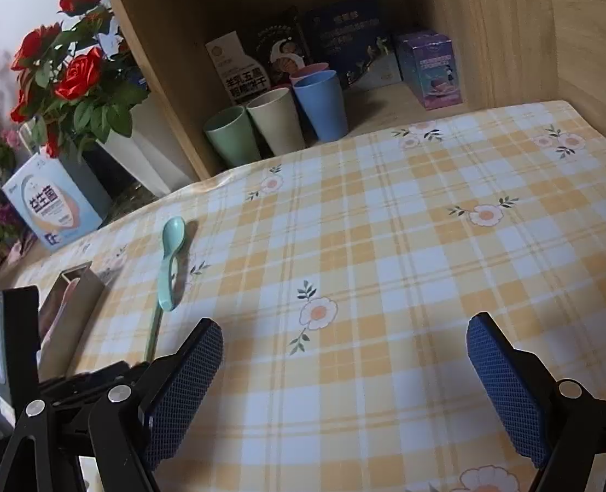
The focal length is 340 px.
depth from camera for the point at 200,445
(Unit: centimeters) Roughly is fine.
21 cm.
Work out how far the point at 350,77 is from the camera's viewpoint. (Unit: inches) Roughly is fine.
25 in.
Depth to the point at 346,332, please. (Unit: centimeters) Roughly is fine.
24 cm.
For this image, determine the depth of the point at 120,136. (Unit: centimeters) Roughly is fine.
44 cm.
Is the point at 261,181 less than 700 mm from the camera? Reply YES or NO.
YES.
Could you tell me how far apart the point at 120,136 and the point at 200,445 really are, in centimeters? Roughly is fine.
43 cm.
